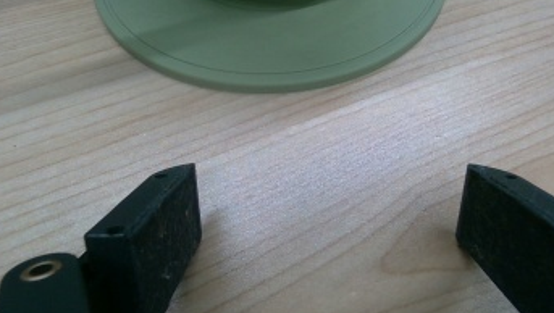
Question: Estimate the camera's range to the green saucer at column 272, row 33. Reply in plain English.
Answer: The green saucer at column 272, row 33 sits about 138 millimeters away.

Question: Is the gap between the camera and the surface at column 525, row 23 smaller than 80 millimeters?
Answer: No.

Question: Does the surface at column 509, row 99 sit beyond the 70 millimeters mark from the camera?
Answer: Yes.

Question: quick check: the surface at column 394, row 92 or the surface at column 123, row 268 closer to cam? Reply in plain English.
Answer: The surface at column 123, row 268 is closer.

